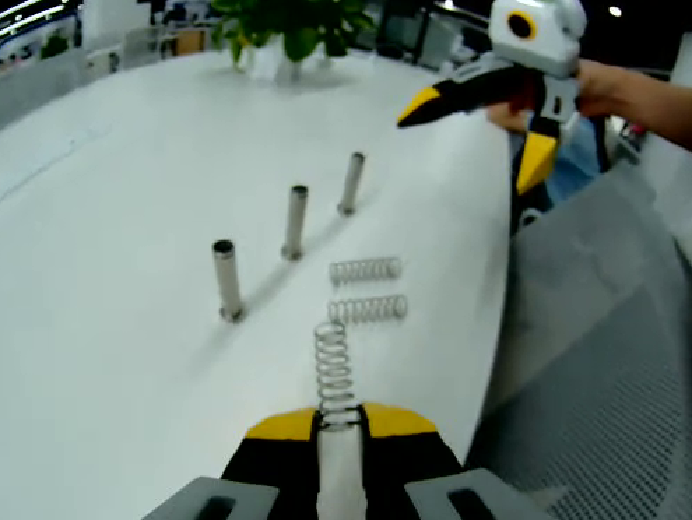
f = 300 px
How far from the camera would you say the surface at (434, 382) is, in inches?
The estimated depth of the surface at (434, 382) from the camera is 6.8 inches.
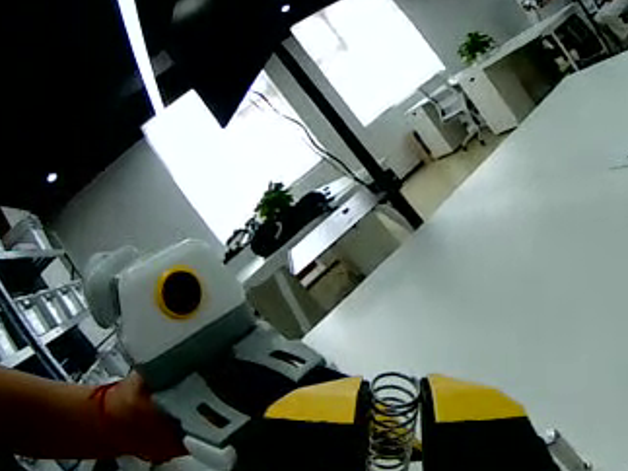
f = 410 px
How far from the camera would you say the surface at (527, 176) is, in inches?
The estimated depth of the surface at (527, 176) from the camera is 26.6 inches.
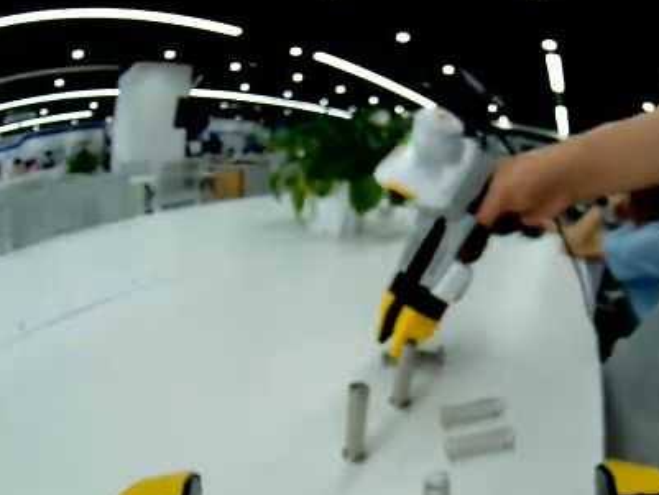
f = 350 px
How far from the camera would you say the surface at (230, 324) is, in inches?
The estimated depth of the surface at (230, 324) from the camera is 14.5 inches.
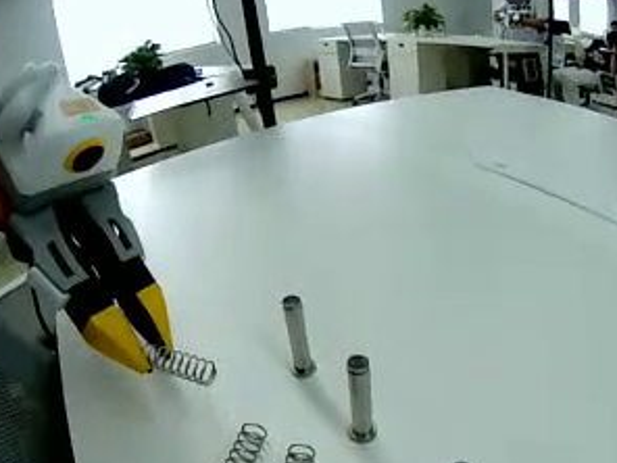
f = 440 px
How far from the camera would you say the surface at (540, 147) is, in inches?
The estimated depth of the surface at (540, 147) from the camera is 26.4 inches.
